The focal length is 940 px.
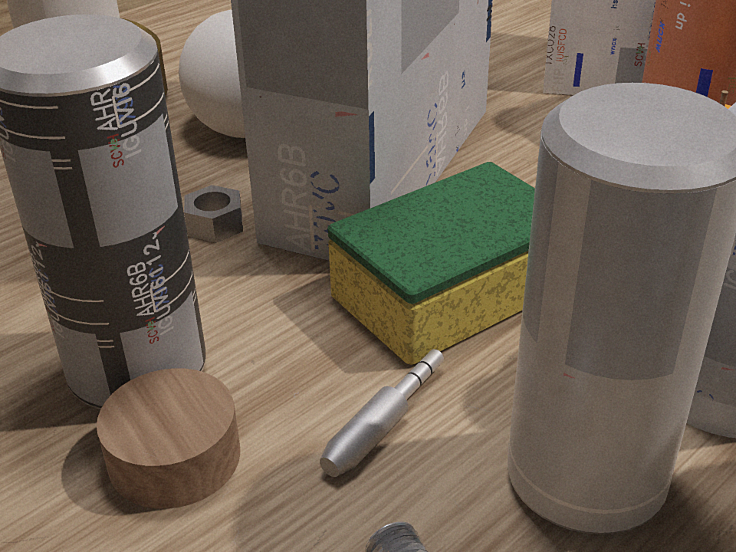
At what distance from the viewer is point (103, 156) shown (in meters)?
0.282

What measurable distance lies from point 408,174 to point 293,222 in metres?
0.058

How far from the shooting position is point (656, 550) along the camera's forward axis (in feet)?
0.968

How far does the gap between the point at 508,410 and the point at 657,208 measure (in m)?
0.139

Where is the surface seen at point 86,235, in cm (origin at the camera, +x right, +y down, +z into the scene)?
(-8.8, -1.3, 29.6)

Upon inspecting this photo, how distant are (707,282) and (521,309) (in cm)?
14.8

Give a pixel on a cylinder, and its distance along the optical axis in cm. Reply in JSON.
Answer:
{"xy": [169, 438], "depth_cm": 30.8}

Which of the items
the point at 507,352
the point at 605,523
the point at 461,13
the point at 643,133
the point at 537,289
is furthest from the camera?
the point at 461,13

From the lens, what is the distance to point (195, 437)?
0.309m

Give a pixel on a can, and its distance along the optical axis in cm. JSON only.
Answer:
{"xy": [100, 198], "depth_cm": 28.9}

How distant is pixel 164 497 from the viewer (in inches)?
12.13

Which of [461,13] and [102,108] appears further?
[461,13]

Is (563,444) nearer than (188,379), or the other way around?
(563,444)

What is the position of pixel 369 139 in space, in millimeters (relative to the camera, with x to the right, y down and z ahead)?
(1, -54, 376)

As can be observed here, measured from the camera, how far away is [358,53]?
1.164ft

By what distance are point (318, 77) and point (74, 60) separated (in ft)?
0.378

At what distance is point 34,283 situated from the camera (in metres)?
0.412

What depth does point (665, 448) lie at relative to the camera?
10.96 inches

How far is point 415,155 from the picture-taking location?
433 millimetres
